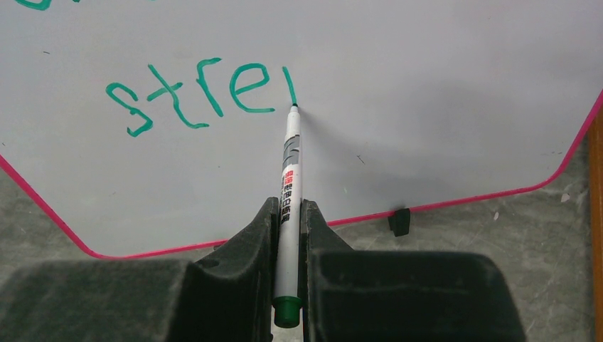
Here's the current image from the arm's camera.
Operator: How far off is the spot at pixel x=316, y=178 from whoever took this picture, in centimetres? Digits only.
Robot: 24.1
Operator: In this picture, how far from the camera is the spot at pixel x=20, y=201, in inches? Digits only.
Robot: 11.9
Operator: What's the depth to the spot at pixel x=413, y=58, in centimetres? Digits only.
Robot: 18.7
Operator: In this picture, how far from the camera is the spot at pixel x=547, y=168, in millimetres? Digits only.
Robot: 264
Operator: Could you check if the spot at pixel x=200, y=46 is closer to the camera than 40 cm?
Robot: yep
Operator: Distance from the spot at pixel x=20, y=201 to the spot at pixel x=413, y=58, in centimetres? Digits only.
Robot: 38.2
